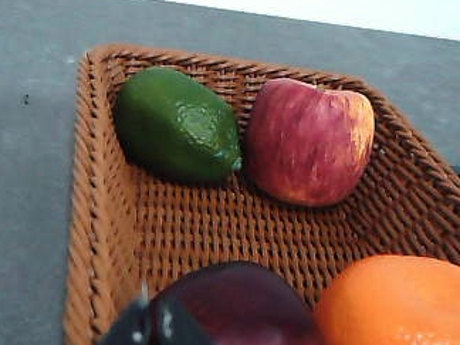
**How wide is the apple where the fingers would close on it, in millimeters?**
69 mm.

**ok so the apple and the dark red fruit at <256, 332>, which one is further away from the camera in this shot**
The apple.

**ok so the green avocado-like fruit at <176, 124> and the basket, which one is further away from the camera in this shot**
The green avocado-like fruit.

